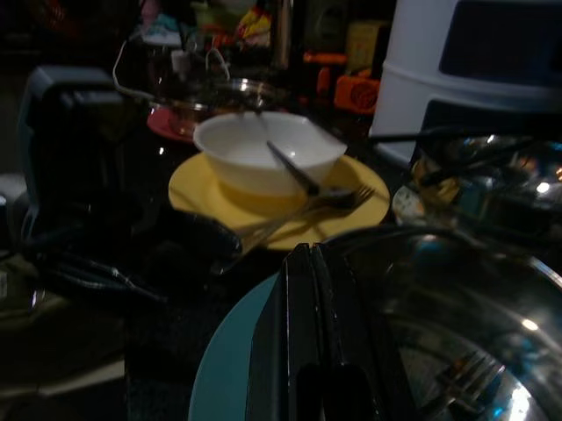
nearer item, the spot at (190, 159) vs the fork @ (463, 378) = the fork @ (463, 378)
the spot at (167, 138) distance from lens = 19 inches
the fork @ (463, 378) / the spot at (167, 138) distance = 17 inches
